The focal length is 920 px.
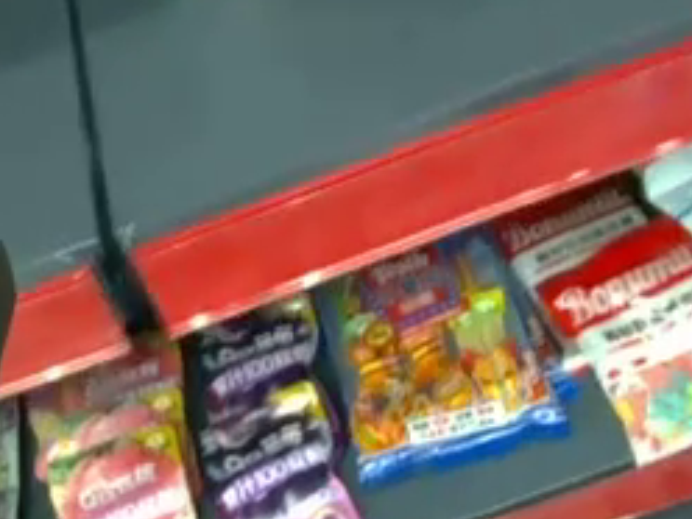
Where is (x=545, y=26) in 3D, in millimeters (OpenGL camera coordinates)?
(79, 91, -372)

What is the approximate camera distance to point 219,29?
429 millimetres

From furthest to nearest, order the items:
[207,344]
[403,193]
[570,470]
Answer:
[207,344] → [570,470] → [403,193]

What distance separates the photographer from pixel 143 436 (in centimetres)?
75.0

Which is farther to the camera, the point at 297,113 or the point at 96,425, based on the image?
the point at 96,425

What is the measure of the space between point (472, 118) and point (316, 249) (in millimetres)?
79

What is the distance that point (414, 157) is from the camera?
0.354 meters

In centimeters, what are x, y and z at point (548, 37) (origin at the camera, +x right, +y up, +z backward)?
(7.9, 8.5, -36.7)

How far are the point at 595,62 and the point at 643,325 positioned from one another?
0.408 meters

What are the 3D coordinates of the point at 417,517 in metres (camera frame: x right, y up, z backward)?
(0.055, -0.201, -0.697)

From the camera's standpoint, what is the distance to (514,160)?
14.15 inches

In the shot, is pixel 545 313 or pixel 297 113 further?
pixel 545 313

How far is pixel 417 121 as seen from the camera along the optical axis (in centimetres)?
35.8

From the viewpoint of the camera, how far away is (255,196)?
1.174 ft

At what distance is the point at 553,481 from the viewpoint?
2.272 feet

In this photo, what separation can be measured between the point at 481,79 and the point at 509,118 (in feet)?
0.071

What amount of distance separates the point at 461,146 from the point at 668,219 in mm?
461

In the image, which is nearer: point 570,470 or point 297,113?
point 297,113

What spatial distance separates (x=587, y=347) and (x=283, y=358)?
253mm

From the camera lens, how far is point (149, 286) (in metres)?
0.363

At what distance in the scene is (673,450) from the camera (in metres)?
0.689

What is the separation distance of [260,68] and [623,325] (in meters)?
0.429

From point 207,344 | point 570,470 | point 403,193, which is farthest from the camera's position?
point 207,344
